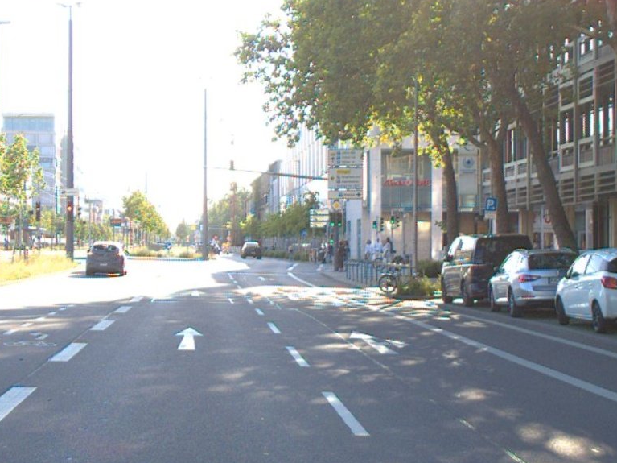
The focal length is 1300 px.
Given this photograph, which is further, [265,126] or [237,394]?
[265,126]

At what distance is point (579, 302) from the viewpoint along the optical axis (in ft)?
83.3

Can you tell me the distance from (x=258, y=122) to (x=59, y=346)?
116 feet

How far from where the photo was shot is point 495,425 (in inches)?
443

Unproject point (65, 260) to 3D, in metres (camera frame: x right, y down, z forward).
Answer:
(-12.32, 1.39, 65.31)

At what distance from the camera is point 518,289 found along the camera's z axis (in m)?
29.6

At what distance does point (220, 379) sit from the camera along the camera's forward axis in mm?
14327

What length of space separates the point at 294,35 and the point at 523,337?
24.8m

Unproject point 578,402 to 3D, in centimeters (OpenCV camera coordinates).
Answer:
(269, 163, 1321)

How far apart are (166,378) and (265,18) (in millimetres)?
39631

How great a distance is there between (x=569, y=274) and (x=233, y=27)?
29097mm

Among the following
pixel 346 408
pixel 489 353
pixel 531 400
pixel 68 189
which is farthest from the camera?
pixel 68 189

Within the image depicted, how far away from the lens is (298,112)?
51.1 meters

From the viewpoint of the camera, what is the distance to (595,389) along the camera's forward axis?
47.2 feet

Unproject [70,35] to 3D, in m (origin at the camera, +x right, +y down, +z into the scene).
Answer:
(-13.77, -10.81, 74.34)

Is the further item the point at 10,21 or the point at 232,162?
the point at 232,162

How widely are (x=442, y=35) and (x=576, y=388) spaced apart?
17742 mm

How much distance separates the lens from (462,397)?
43.6ft

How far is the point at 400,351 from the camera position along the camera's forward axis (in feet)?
61.6

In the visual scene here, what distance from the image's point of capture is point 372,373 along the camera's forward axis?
15569 mm

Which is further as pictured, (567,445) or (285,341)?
(285,341)

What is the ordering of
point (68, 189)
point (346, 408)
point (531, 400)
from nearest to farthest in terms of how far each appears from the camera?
1. point (346, 408)
2. point (531, 400)
3. point (68, 189)

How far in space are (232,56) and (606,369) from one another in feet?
120
